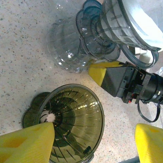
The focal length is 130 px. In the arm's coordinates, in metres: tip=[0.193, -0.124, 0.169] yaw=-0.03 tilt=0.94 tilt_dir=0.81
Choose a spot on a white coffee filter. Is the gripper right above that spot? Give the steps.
White coffee filter: pixel (153, 24)
Spot straight below the gripper: (30, 115)
Error right in the picture ≈ 0.049 m
Error up in the picture ≈ 0.091 m
Picture right, in the arm's axes = (cos(yaw), sin(yaw)) = (cos(-0.03), sin(-0.03)) = (1.000, -0.030)
Picture up, in the arm's axes = (-sin(yaw), cos(yaw)) = (0.030, 1.000)
Move = error right × picture right + error up × picture up = 0.049 × (1.000, -0.030) + 0.091 × (0.030, 1.000) = (0.052, 0.090) m
Target = tip + move = (0.193, -0.124) + (0.052, 0.090) = (0.245, -0.034) m
Distance to move = √(0.052² + 0.090²) = 0.104 m
Lined up (within 0.02 m)? 0.104 ≥ 0.02, so no
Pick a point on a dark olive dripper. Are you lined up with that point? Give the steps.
Dark olive dripper: pixel (75, 122)
Spot straight below the gripper: (30, 115)
Error right in the picture ≈ 0.065 m
Error up in the picture ≈ -0.012 m
Picture right, in the arm's axes = (cos(yaw), sin(yaw)) = (cos(-0.03), sin(-0.03)) = (1.000, -0.030)
Picture up, in the arm's axes = (-sin(yaw), cos(yaw)) = (0.030, 1.000)
Move = error right × picture right + error up × picture up = 0.065 × (1.000, -0.030) + (-0.012) × (0.030, 1.000) = (0.065, -0.014) m
Target = tip + move = (0.193, -0.124) + (0.065, -0.014) = (0.258, -0.138) m
Distance to move = √(0.065² + (-0.014)²) = 0.066 m
Lined up (within 0.02 m)? 0.066 ≥ 0.02, so no
